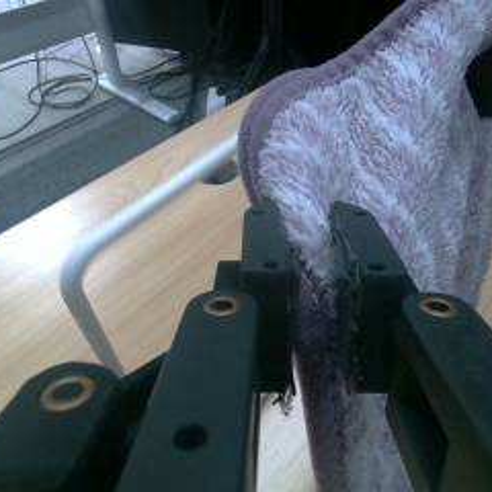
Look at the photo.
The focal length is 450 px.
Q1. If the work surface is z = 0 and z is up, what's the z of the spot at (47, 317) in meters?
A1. 0.000 meters

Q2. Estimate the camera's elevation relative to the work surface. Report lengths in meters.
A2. 0.295 meters

